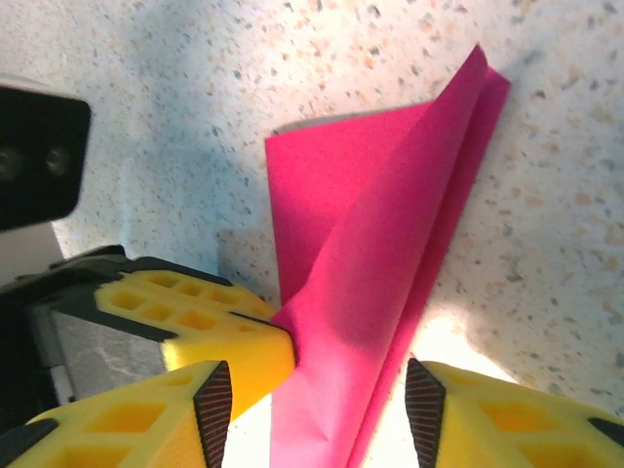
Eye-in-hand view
Operator: Depth reading at the folded paper at pixel [380, 224]?
A) 0.096 m
B) 0.142 m
Robot: A
Operator: How long would a straight line from the folded paper at pixel [380, 224] to the surface at [349, 198] be?
A) 0.025 m
B) 0.013 m
Robot: A
Operator: If you measured from the camera, would the surface at [470, 30] or the surface at [50, 132] be closer?
A) the surface at [470, 30]
B) the surface at [50, 132]
Robot: A
